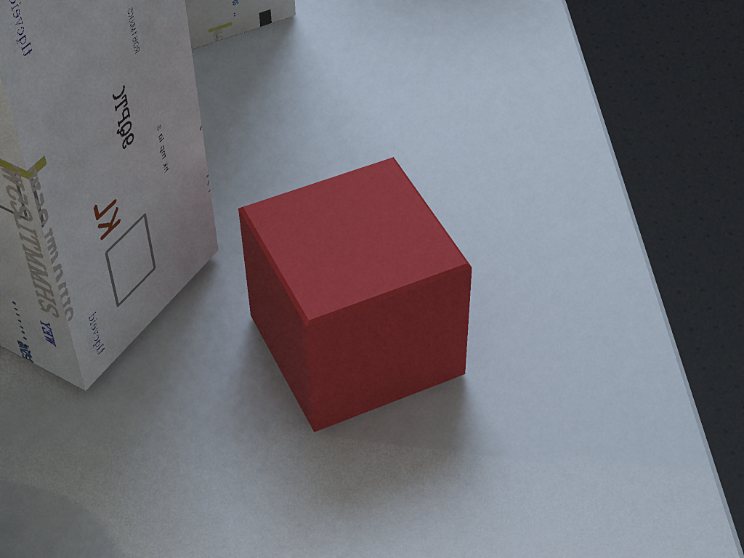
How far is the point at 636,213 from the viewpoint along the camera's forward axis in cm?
145.5

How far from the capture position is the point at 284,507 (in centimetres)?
37.0

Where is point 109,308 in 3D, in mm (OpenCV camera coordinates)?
(-73, 8, 386)

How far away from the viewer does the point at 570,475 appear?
376mm

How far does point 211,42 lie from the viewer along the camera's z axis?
1.647 ft

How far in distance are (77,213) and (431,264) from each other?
9.3 centimetres

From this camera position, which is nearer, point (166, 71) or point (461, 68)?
point (166, 71)

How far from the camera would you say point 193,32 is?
495 millimetres

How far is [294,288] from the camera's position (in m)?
0.36

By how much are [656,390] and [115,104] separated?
171mm

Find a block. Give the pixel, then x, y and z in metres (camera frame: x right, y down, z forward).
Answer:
[356, 291], at (-0.004, 0.003, 0.358)

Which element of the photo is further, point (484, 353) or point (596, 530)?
point (484, 353)

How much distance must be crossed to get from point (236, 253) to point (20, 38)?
0.450 feet

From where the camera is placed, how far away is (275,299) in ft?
1.23

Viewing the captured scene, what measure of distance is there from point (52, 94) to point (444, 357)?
131mm

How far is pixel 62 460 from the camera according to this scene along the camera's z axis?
38.1 centimetres

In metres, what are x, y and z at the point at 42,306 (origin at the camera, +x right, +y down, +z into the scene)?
(-0.089, 0.008, 0.372)

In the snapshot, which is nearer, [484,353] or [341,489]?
[341,489]
